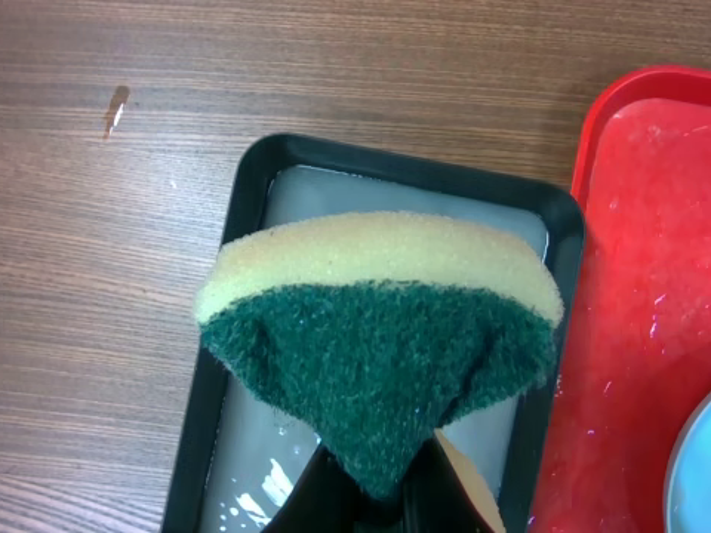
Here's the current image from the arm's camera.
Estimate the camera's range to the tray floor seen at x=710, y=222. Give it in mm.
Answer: approx. 269 mm
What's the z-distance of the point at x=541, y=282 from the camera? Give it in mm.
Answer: approx. 63 mm
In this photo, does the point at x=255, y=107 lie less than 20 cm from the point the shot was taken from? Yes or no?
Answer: no
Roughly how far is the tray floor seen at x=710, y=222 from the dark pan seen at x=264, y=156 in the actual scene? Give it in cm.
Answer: approx. 26.1 cm
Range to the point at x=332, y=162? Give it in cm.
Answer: approx. 28.1 cm
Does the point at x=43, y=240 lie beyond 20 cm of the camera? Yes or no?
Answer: yes
